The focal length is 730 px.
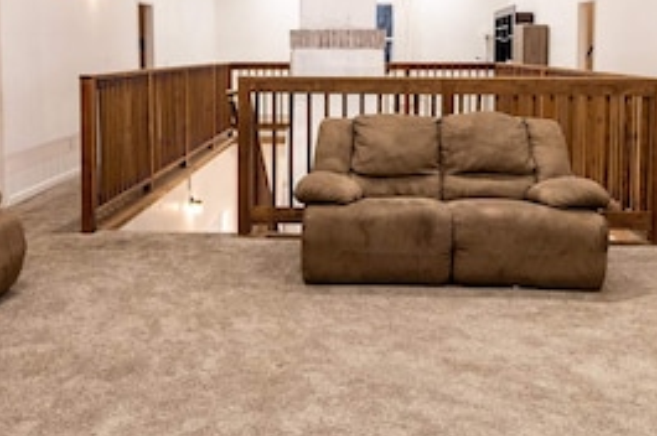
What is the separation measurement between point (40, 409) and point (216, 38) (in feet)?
41.0

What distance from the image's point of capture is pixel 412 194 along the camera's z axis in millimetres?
4308

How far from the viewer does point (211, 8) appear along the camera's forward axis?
1402 centimetres

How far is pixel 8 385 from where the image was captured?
2879mm

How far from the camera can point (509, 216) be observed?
3.89 m

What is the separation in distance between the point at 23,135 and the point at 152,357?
397 cm

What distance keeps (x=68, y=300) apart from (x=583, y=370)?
248 centimetres

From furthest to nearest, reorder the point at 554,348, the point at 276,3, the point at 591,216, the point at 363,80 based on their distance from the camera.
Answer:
the point at 276,3 → the point at 363,80 → the point at 591,216 → the point at 554,348

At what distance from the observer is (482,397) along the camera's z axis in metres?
2.86

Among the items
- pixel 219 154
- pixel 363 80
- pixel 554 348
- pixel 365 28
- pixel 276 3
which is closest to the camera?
pixel 554 348

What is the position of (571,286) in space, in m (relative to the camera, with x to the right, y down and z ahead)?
(1.26, 0.33, 3.98)

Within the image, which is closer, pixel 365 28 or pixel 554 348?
pixel 554 348

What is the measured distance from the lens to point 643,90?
4879 mm

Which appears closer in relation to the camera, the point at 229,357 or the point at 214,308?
the point at 229,357

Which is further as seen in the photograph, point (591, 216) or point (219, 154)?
point (219, 154)

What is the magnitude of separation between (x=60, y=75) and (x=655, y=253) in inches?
217

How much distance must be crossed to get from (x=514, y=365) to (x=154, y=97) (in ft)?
15.1

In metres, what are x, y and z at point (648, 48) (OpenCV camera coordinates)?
(3.28, -1.77, 7.48)

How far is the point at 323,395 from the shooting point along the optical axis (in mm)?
2846

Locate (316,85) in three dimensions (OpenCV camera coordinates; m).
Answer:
(-0.09, -0.93, 4.98)

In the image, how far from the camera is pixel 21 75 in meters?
6.20

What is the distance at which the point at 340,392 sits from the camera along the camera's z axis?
9.40 feet

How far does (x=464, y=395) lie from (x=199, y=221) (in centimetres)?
363
